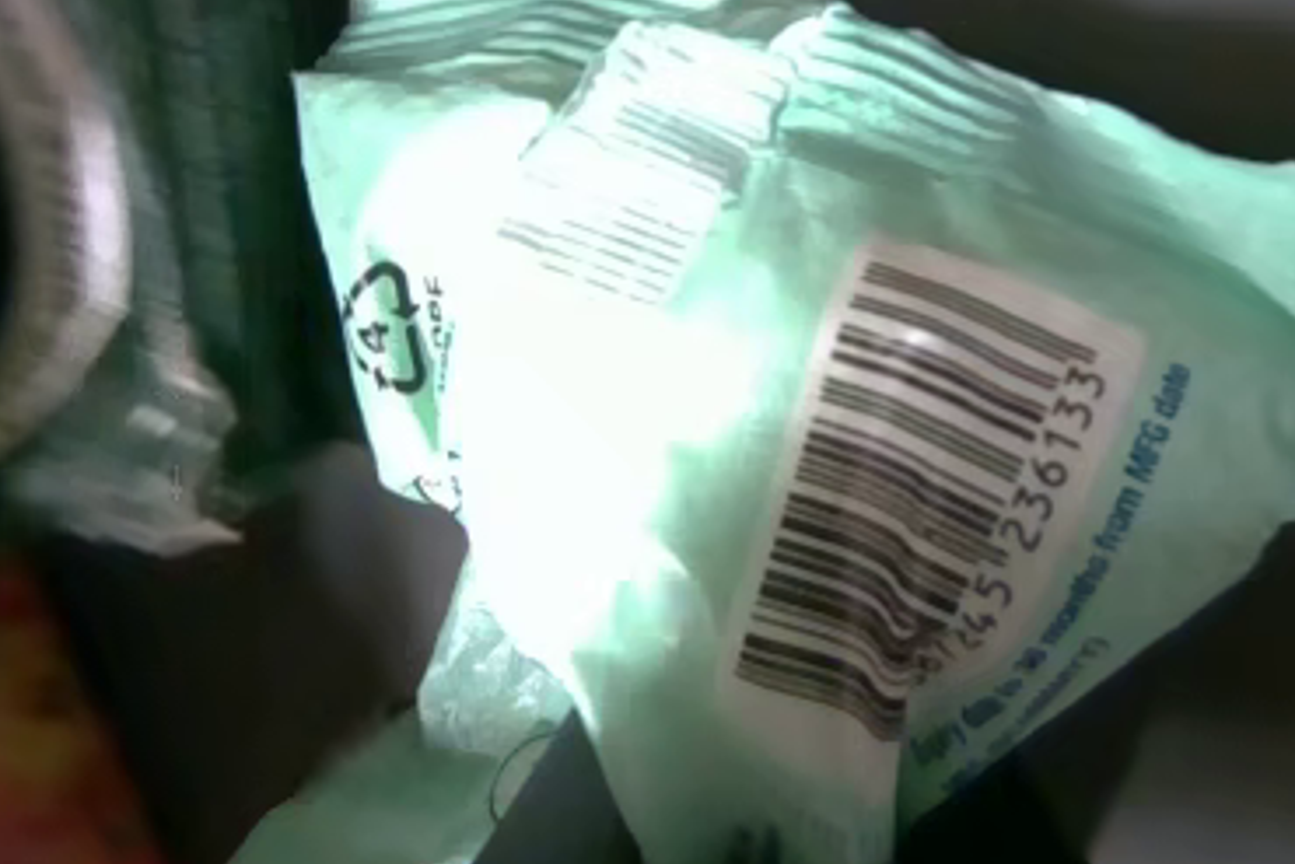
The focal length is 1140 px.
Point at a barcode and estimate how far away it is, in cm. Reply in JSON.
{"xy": [971, 372], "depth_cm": 6.9}
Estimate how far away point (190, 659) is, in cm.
12.2
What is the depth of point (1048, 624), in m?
0.070
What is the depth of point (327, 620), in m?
0.117
